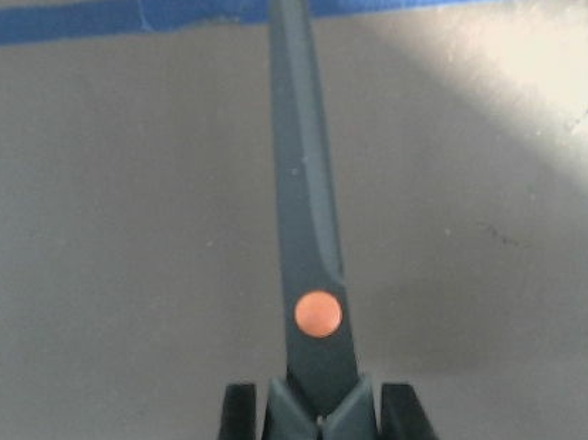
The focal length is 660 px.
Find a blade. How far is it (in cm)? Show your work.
Position in the image: (321, 361)
Edge pixels: (276, 174), (329, 167)
Span in pixels = sqrt((329 - 276)^2 + (174 - 167)^2) = 53 px
Real span: about 1.1 cm
Distance = focal length * real span / span in pixels = 660 * 1.1 / 53 = 13.7 cm
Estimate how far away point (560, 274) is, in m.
0.186
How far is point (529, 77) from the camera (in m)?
0.177
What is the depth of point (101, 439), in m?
0.207
